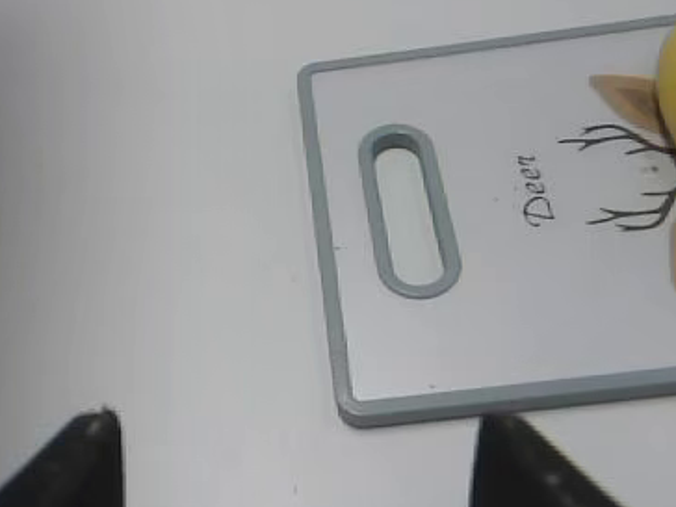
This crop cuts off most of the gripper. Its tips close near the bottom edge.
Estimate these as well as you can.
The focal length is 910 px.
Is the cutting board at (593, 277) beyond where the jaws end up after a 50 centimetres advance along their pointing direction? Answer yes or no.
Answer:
No.
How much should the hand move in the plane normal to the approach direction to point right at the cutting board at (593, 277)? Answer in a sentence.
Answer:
It's 14.2 centimetres to the right and 9.4 centimetres down in the gripper's frame.
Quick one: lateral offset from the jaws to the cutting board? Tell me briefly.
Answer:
Maybe 14.2 centimetres to the right.
